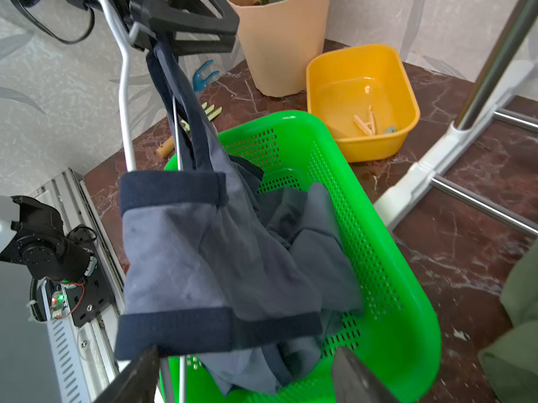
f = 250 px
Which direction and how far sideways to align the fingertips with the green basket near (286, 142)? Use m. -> right by 0.070 meters
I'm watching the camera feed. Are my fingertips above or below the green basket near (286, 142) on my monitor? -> below
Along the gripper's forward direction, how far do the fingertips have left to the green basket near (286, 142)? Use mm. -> 368 millimeters
